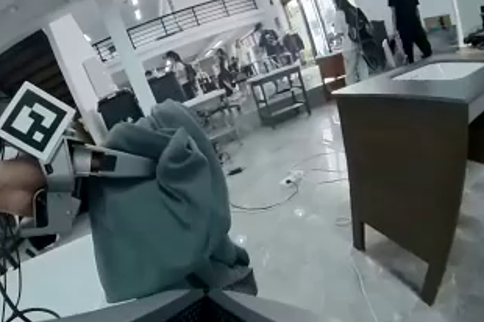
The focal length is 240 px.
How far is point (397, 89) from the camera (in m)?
0.54
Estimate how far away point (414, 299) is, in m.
0.67
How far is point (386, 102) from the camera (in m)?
0.56
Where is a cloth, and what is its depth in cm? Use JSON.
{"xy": [158, 233], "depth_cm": 27.0}
